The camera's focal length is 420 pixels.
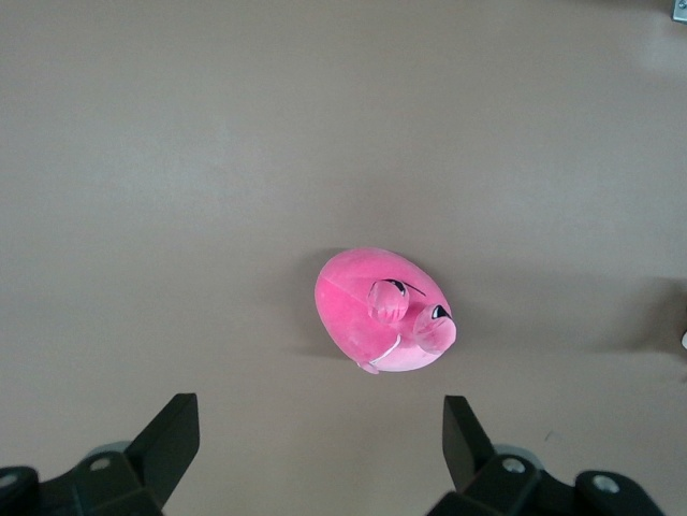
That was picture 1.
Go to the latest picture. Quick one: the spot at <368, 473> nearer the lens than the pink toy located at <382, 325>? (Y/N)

N

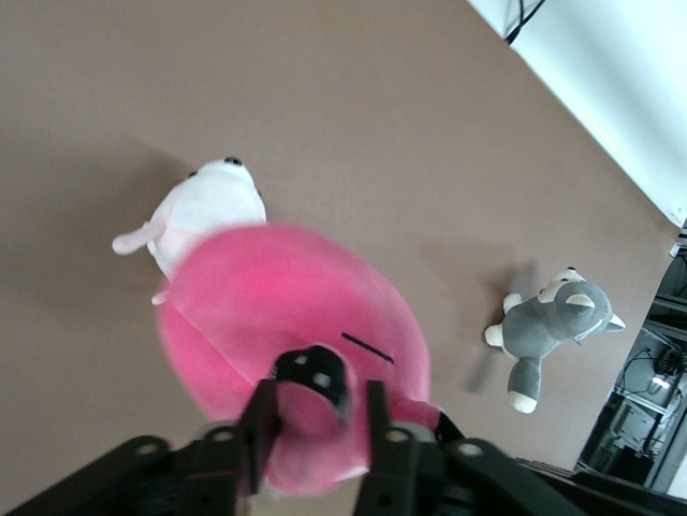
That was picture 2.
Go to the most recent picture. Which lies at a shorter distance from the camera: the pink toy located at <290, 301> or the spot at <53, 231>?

the pink toy located at <290, 301>

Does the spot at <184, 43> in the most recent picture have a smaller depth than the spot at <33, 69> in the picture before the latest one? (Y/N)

Y

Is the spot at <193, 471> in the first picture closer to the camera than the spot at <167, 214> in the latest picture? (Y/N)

N

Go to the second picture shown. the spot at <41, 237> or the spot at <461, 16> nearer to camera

the spot at <41, 237>

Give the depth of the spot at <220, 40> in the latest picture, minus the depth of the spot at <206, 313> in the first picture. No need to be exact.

-136 millimeters

